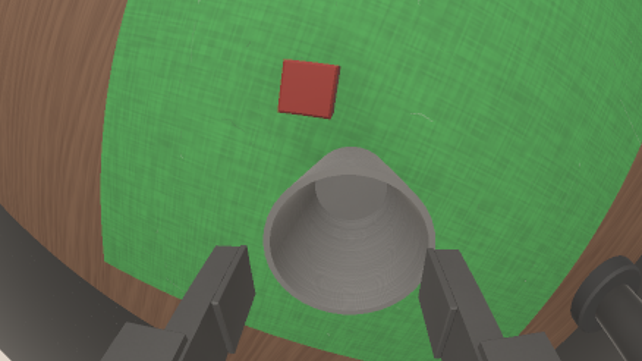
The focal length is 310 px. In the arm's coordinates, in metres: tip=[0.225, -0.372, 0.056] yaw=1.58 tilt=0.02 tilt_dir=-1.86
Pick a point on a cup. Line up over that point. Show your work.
Cup: at (348, 235)
Spot straight below the gripper: (344, 182)
Error right in the picture: about 0.004 m
Error up in the picture: about -0.029 m
Picture right, in the arm's axes = (cos(yaw), sin(yaw)) = (cos(1.58), sin(1.58)) = (-0.009, 1.000)
Picture up, in the arm's axes = (-sin(yaw), cos(yaw)) = (-1.000, -0.009)
Move = error right * picture right + error up * picture up = 0.004 * (-0.009, 1.000) + (-0.029) * (-1.000, -0.009) = (0.029, 0.004) m
Goal = tip + move = (0.225, -0.372) + (0.029, 0.004) = (0.254, -0.368) m
Length of the move = sqrt(0.029^2 + 0.004^2) = 0.029 m
Lined up to begin with (within 0.02 m)? 0.029 >= 0.02, so no
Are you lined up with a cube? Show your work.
Cube: at (308, 88)
Spot straight below the gripper: (344, 182)
Error right in the picture: about -0.018 m
Error up in the picture: about 0.061 m
Picture right, in the arm's axes = (cos(yaw), sin(yaw)) = (cos(1.58), sin(1.58)) = (-0.009, 1.000)
Picture up, in the arm's axes = (-sin(yaw), cos(yaw)) = (-1.000, -0.009)
Move = error right * picture right + error up * picture up = -0.018 * (-0.009, 1.000) + 0.061 * (-1.000, -0.009) = (-0.061, -0.019) m
Goal = tip + move = (0.225, -0.372) + (-0.061, -0.019) = (0.164, -0.391) m
Length of the move = sqrt((-0.061)^2 + (-0.019)^2) = 0.064 m
Lined up (within 0.02 m)? 0.064 >= 0.02, so no
